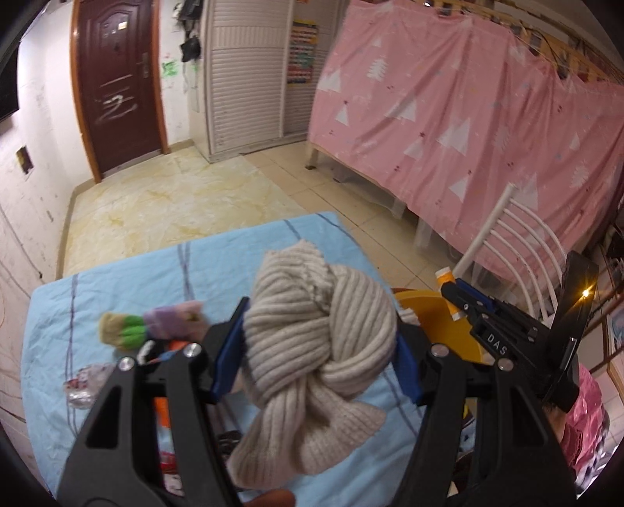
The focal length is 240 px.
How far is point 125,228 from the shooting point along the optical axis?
1.28m

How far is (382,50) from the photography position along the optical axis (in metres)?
1.09

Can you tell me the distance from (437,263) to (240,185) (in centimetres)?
149.2

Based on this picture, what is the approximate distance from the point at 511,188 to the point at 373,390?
567 mm

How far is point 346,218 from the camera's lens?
158.2cm

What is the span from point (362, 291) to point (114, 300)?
31.0 cm

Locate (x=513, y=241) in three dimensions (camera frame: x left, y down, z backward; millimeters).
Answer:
(-1027, -28, -934)

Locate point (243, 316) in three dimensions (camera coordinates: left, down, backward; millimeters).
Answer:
(31, 30, -97)

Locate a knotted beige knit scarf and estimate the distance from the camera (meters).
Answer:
(316, 351), 0.087 meters

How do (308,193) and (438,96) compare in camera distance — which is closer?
(438,96)

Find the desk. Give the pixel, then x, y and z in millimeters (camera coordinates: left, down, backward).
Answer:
[117, 289], at (264, 57, -236)

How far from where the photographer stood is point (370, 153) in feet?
4.76

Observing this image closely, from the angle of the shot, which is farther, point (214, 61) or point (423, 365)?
point (214, 61)

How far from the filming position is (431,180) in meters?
1.22

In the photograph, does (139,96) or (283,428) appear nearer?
(283,428)

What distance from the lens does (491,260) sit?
3.407 feet

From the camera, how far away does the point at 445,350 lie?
0.07 m

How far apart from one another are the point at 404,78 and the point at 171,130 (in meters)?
2.18

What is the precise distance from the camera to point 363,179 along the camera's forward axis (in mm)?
1832
